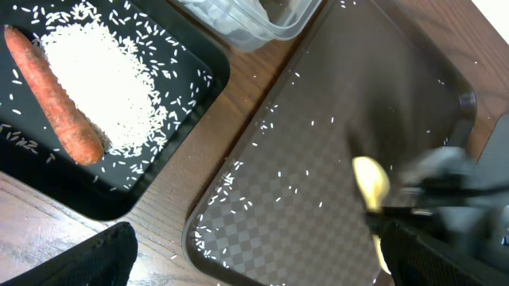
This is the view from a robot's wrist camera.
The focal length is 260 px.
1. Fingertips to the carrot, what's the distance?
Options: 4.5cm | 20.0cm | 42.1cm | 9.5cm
20.0cm
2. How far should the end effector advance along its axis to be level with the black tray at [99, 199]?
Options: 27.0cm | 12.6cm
12.6cm
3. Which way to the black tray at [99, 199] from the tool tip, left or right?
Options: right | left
left
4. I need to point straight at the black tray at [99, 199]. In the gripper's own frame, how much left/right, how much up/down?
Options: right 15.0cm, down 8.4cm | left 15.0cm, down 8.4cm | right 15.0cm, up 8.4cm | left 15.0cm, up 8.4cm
left 15.0cm, down 8.4cm
